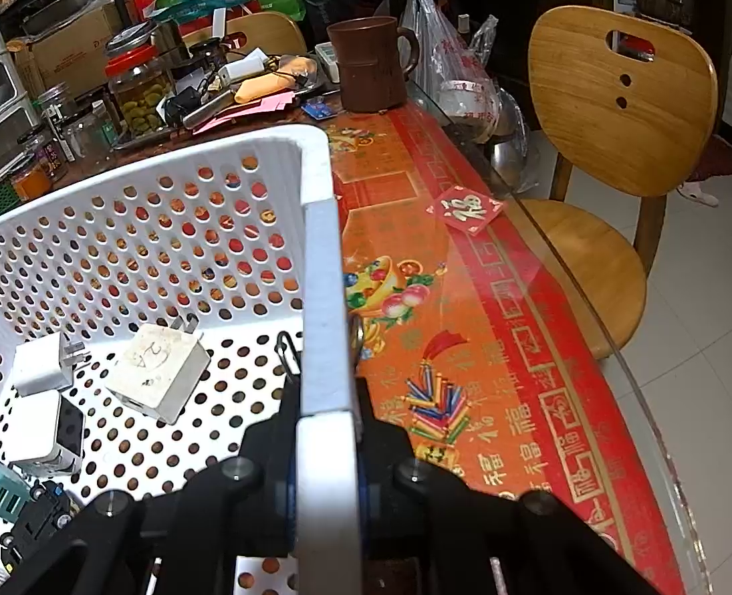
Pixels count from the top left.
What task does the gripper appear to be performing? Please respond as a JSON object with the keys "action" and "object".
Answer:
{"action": "gripping the rim", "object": "white perforated basket"}
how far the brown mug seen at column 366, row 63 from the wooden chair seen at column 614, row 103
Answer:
53 cm
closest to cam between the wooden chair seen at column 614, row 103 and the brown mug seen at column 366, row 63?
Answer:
the brown mug
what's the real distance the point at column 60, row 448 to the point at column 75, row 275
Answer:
11 cm
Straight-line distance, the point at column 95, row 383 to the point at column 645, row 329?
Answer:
127 cm
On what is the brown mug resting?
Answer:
The brown mug is resting on the table with the red and orange decorated covering.
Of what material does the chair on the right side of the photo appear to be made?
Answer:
The chair appears to be made of wood.
